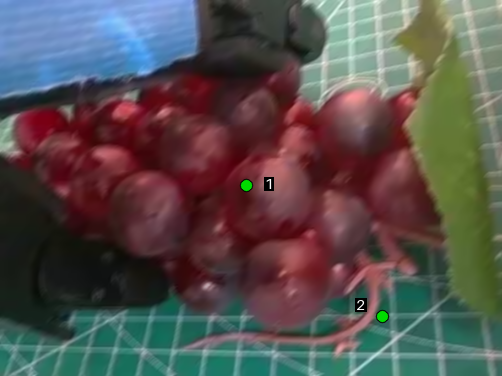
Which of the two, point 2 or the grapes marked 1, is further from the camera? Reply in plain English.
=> Point 2 sits farther back.
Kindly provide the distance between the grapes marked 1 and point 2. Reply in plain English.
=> About 58 millimetres.
